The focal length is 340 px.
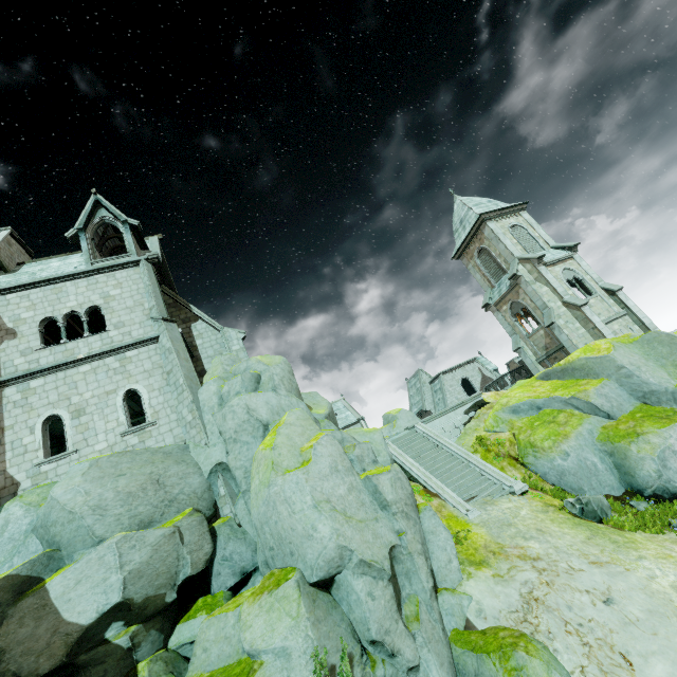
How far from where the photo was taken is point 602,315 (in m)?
25.4

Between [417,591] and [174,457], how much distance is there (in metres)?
10.0

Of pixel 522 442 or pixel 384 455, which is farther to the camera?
pixel 522 442

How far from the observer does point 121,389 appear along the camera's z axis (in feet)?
51.2

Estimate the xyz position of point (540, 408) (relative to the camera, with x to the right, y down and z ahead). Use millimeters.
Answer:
(11264, 3932, 18922)

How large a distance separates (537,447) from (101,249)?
27561mm

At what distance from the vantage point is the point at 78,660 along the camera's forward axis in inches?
333

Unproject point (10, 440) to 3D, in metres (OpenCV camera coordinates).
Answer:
(-13.54, 4.21, 13.95)

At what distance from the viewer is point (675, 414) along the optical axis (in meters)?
15.6

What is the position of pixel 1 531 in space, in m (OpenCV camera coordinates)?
(-11.64, 6.67, 11.70)

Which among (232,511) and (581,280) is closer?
(232,511)

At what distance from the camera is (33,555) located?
35.1 feet

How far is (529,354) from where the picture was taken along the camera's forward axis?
28.7m

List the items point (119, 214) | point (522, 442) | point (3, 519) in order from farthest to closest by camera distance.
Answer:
point (119, 214)
point (522, 442)
point (3, 519)

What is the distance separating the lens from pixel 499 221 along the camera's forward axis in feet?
99.0

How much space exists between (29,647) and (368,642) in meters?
8.32

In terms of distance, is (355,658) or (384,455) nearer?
(355,658)

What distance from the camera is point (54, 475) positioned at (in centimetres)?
1361

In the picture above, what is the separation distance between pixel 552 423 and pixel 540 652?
11559 mm

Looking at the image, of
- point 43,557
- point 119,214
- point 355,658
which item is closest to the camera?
point 355,658

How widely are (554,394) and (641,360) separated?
4350mm

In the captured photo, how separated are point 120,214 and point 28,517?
54.1 feet

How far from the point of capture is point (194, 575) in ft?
36.0
